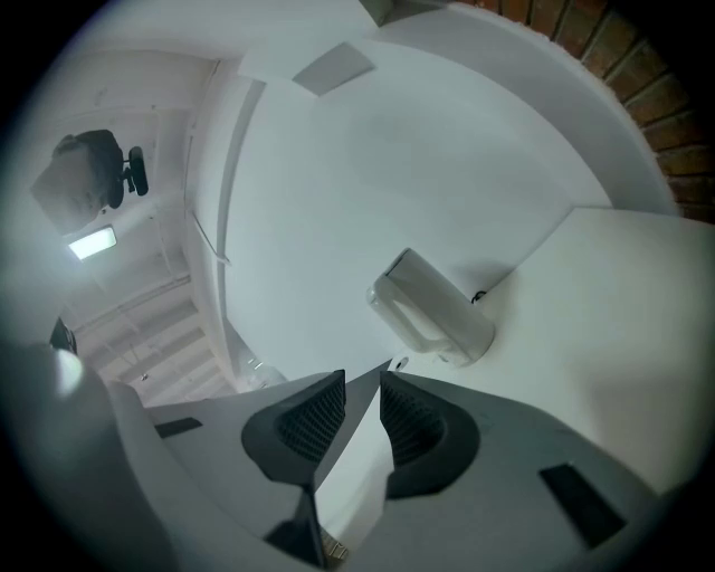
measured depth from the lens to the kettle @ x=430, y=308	28.2 centimeters.
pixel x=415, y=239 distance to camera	47.2 centimeters.
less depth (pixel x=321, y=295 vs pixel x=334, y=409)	Pixel x=334, y=409.
